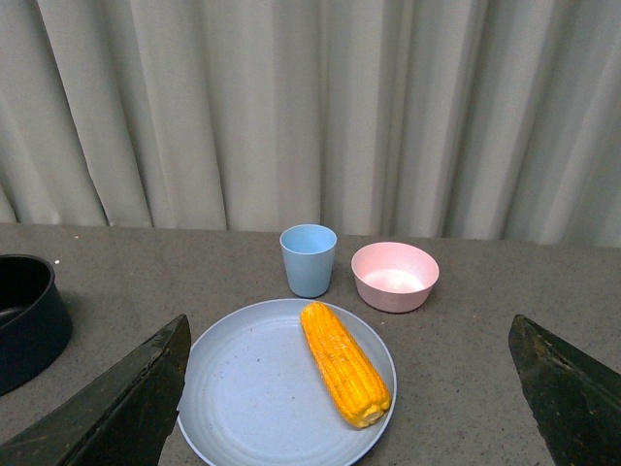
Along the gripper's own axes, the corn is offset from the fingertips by 3.6 cm to the right, 23.4 cm down and 16.2 cm forward.
